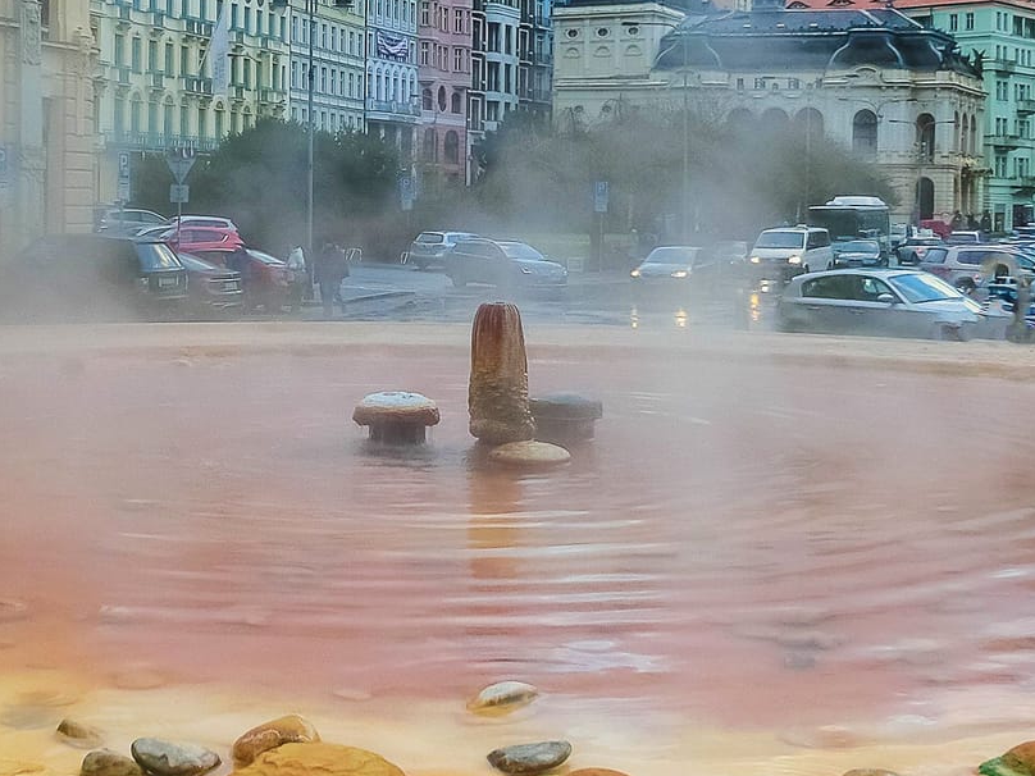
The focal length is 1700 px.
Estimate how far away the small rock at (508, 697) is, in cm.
527.9
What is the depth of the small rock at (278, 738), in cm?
462.1
